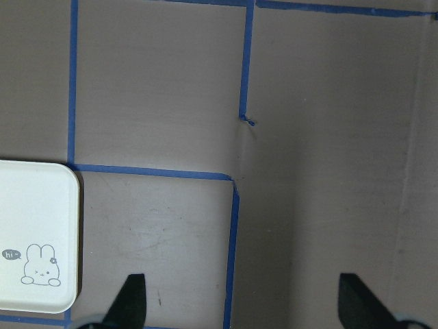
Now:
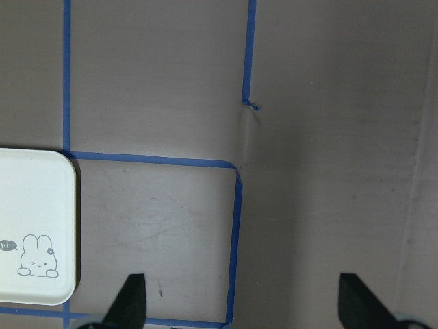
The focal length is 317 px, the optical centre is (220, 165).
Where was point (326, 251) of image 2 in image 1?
[320, 261]
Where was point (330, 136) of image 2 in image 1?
[323, 150]
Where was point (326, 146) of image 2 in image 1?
[319, 160]
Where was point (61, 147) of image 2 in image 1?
[65, 159]
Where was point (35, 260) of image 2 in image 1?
[38, 269]
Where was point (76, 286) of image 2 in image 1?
[78, 295]
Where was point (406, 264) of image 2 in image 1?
[398, 274]
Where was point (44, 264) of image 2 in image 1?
[47, 273]
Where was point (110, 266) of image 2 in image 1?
[111, 275]
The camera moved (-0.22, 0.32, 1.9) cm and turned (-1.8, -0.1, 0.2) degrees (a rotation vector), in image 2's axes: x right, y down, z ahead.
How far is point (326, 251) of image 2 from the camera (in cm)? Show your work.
Same point in image 1: (320, 261)
Lens distortion: small
Without the rotation = (320, 261) rotated by (1.8, 0.1, -0.2) degrees = (320, 250)
Shift in x = 320 - 326 = -6 px, too small to triangulate
Depth ≈ 45.1 cm
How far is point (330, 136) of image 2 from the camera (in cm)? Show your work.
Same point in image 1: (323, 150)
Lens distortion: small
Without the rotation = (323, 150) rotated by (1.8, 0.1, -0.2) degrees = (324, 140)
Shift in x = 324 - 330 = -6 px, too small to triangulate
Depth ≈ 43.0 cm
